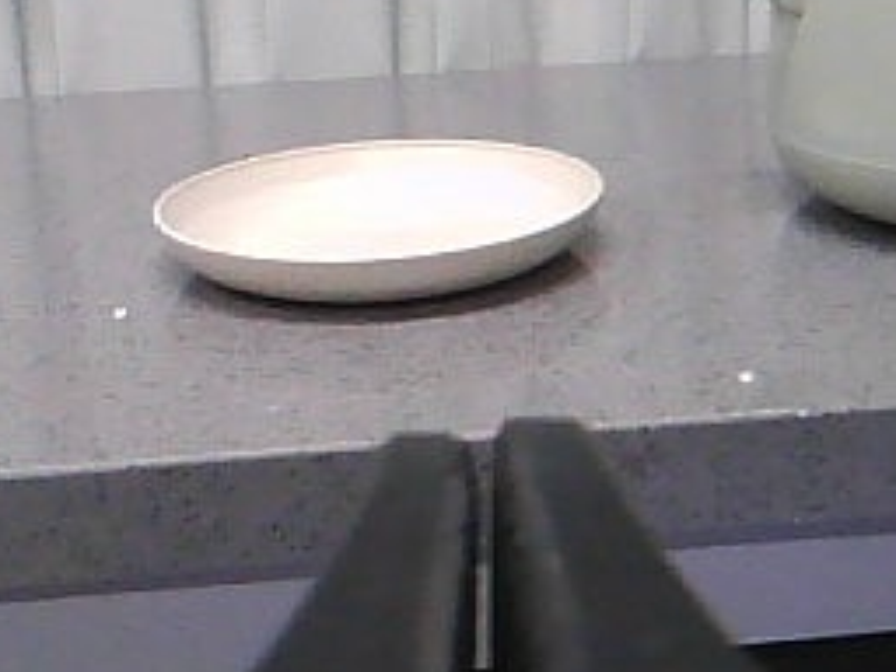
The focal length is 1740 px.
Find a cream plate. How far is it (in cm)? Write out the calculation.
Location: (379, 211)
Edge pixels: (155, 222), (593, 222)
Size in the image = 593 − 155 = 438 px
Physical size ≈ 18.8 cm
Depth = focal length × physical size ÷ size in the image = 1740 × 18.8 ÷ 438 = 74.7 cm
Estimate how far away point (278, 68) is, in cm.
116.0
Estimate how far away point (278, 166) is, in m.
0.819
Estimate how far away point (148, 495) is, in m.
0.548
